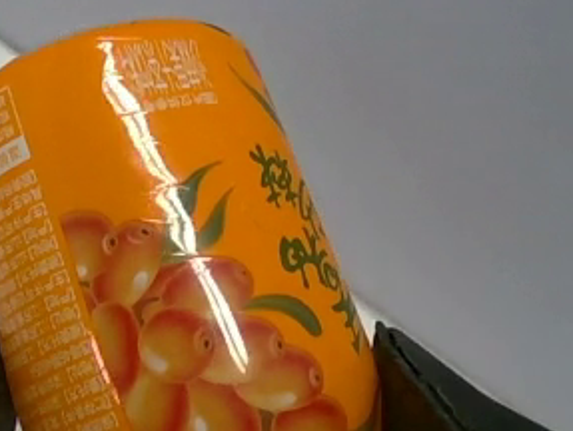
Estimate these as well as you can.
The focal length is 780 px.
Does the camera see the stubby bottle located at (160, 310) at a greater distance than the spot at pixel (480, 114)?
No
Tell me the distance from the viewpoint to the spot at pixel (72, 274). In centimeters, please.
11.1
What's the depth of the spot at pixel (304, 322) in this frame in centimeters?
11.6
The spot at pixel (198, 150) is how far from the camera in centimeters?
11.8
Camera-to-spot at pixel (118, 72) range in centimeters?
11.8
